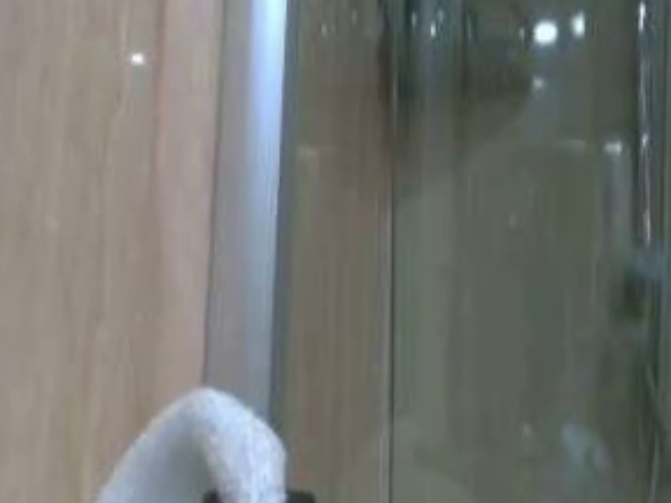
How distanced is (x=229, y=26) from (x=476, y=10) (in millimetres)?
891

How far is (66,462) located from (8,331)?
2.05 inches

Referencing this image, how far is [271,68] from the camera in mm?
443

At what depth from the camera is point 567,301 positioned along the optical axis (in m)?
1.19

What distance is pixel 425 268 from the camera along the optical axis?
1232 millimetres

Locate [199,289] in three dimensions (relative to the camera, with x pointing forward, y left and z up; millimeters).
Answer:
(393, 71, -15)

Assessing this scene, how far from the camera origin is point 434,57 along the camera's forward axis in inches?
49.15

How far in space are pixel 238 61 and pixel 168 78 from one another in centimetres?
9.3

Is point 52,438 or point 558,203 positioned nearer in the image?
point 52,438

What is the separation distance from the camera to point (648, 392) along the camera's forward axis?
114.2 cm

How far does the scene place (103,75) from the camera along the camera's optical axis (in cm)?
28.7

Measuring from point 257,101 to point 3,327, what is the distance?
9.32 inches

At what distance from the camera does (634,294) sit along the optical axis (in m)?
1.17

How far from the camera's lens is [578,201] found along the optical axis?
47.22 inches

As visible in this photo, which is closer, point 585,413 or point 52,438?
point 52,438

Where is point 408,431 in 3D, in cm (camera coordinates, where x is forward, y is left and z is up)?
(119.4, -10.8, -20.6)
